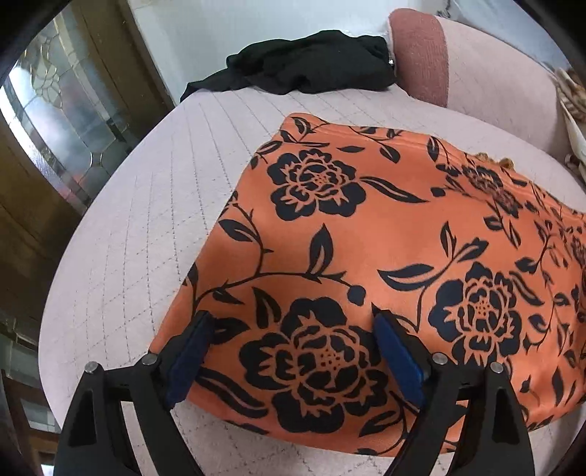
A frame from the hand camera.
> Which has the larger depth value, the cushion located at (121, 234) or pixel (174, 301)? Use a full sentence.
Given the cushion located at (121, 234) and pixel (174, 301), the farther one from the lens is the cushion located at (121, 234).
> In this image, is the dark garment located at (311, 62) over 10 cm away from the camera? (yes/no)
Yes.
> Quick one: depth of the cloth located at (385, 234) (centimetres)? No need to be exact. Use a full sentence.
In camera coordinates, the cloth located at (385, 234) has a depth of 13 cm.
